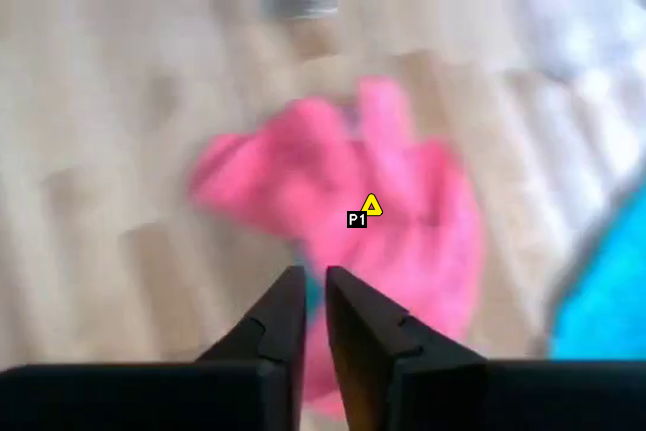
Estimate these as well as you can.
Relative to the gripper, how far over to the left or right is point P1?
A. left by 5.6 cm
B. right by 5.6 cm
B
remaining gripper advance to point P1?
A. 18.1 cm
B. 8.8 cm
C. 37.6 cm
A
